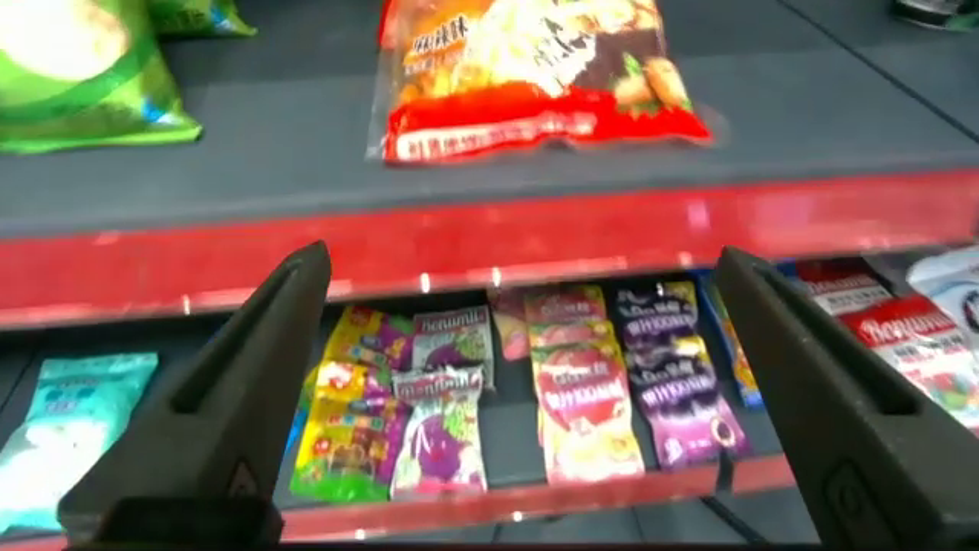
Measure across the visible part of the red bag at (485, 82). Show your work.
Physical span ≈ 16.7 cm
Edges: (377, 82), (684, 82)
Span in pixels = 684 - 377 = 307 px
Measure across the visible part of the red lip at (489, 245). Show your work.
Physical span ≈ 3.9 cm
Edges: (486, 204), (492, 282)
Span in pixels = sqrt((492 - 486)^2 + (282 - 204)^2) = 78 px
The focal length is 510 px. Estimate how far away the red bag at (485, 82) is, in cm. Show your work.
Depth = focal length * physical span / span in pixels = 510 * 16.7 / 307 = 27.7 cm
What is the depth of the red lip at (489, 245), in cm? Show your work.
Depth = focal length * physical span / span in pixels = 510 * 3.9 / 78 = 25.5 cm
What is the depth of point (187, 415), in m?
0.078
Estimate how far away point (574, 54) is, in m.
0.255
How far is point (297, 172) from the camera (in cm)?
26.8
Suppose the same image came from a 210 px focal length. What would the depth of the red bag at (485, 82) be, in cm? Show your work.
Depth = focal length * physical span / span in pixels = 210 * 16.7 / 307 = 11.4 cm
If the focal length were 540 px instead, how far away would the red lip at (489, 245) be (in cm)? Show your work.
Depth = focal length * physical span / span in pixels = 540 * 3.9 / 78 = 27.0 cm
